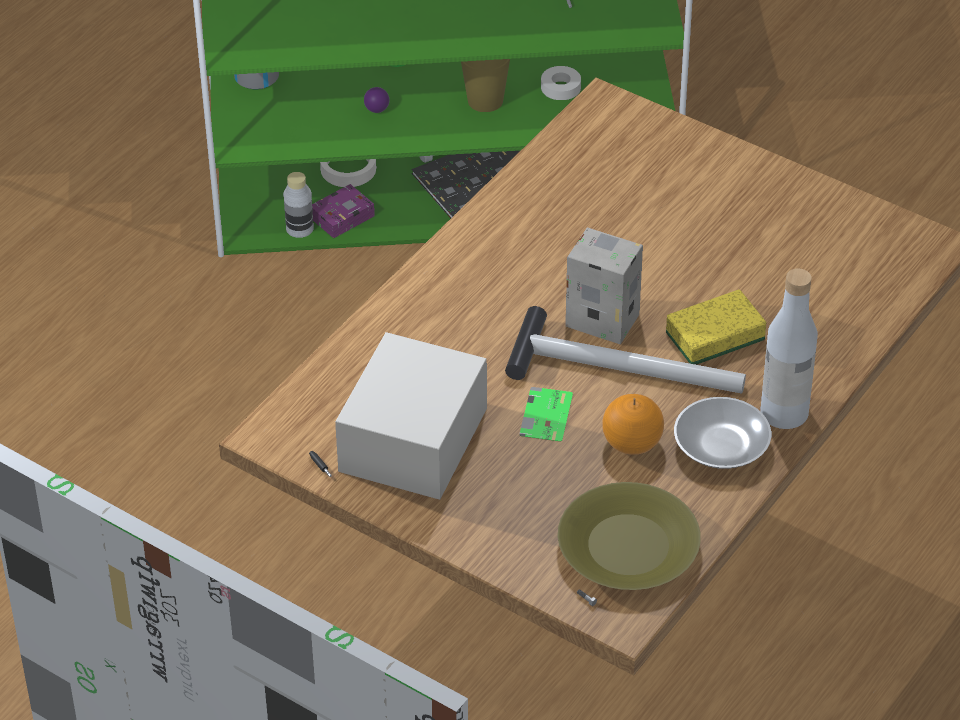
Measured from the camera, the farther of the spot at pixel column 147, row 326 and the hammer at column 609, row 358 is the spot at pixel column 147, row 326.
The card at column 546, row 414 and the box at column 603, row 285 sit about 0.18 metres from each other.
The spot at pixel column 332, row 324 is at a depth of 4.52 metres.
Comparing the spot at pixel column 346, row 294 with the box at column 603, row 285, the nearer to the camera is the box at column 603, row 285.
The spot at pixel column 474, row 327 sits 3.54 metres from the camera.
